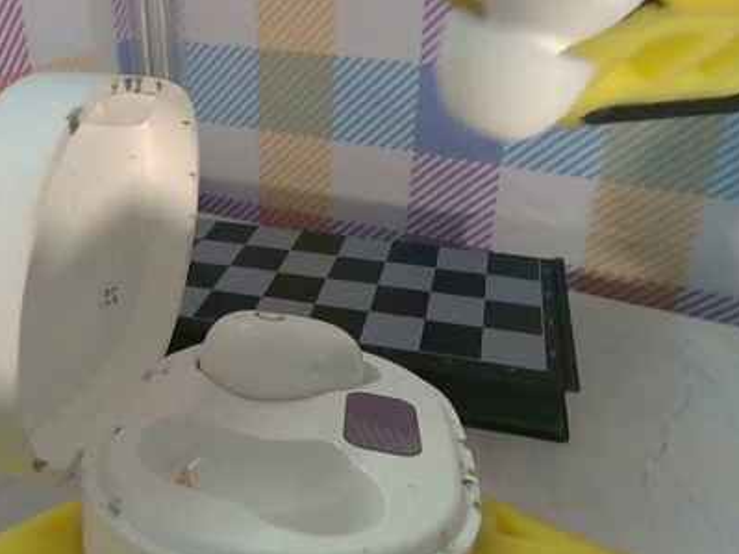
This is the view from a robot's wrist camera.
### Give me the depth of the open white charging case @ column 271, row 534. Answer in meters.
0.057 meters.

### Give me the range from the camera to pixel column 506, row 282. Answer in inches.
22.6 inches.

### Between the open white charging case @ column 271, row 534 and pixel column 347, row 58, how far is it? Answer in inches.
27.9 inches.

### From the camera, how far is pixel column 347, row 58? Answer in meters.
0.724 meters.

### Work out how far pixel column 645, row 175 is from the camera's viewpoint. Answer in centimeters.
67.4 centimeters.

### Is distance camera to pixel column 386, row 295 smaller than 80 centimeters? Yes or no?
Yes.

